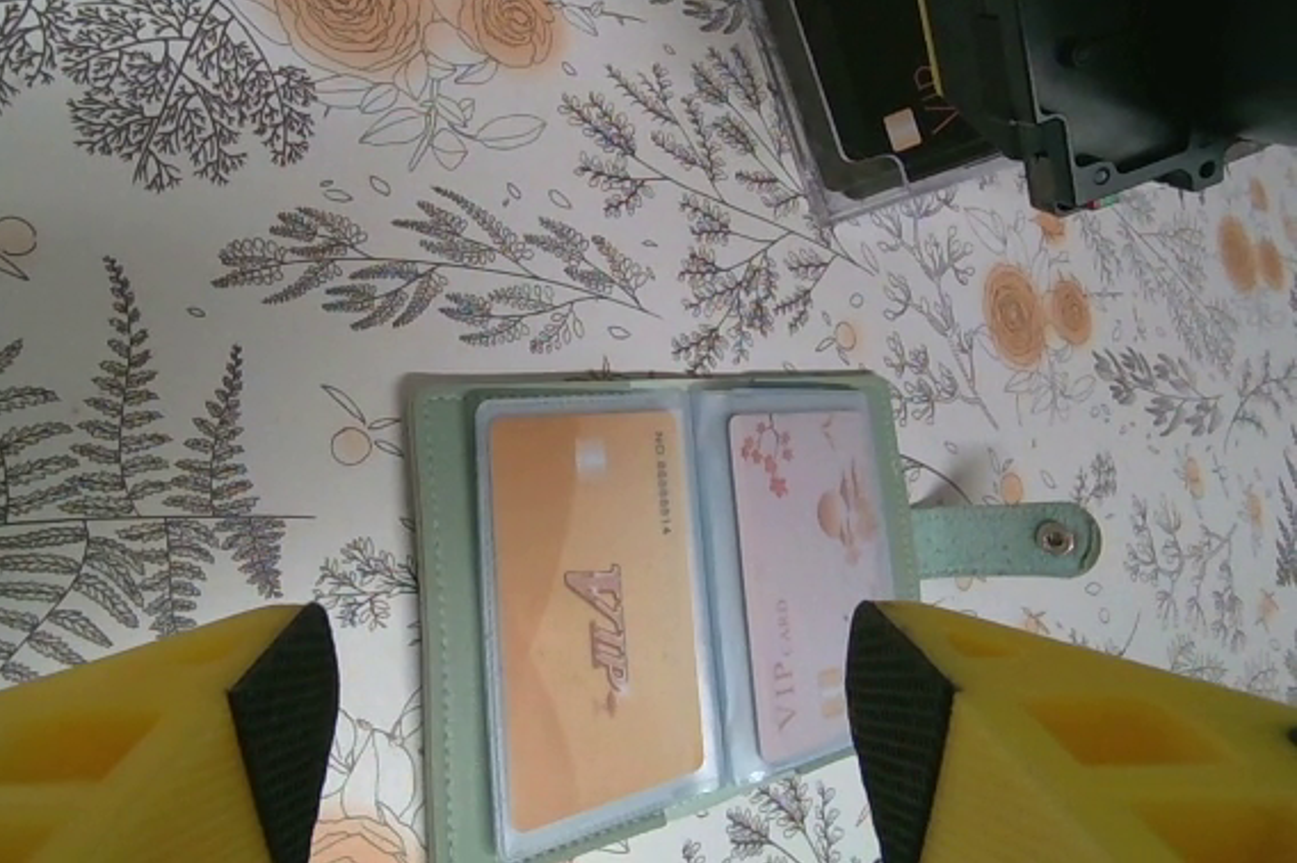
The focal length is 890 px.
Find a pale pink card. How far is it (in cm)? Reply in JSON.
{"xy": [807, 494], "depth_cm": 24.3}
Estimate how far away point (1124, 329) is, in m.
0.375
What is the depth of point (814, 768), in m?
0.231
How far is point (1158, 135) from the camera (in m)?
0.161
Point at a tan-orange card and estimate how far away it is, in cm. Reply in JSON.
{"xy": [590, 494], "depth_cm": 20.6}
